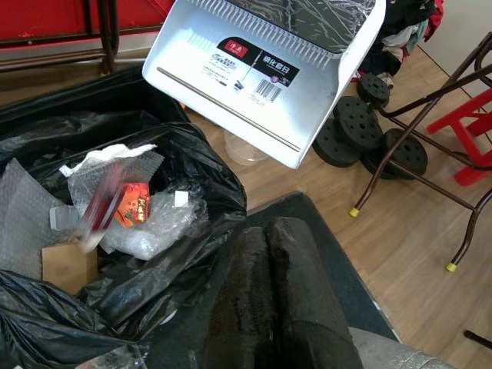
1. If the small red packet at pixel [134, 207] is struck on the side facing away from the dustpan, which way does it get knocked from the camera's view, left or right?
right
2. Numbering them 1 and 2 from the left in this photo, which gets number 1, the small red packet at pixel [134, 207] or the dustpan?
the small red packet
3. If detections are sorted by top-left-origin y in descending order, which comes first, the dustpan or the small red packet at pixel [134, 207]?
the small red packet
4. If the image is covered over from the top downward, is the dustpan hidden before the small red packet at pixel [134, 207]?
yes
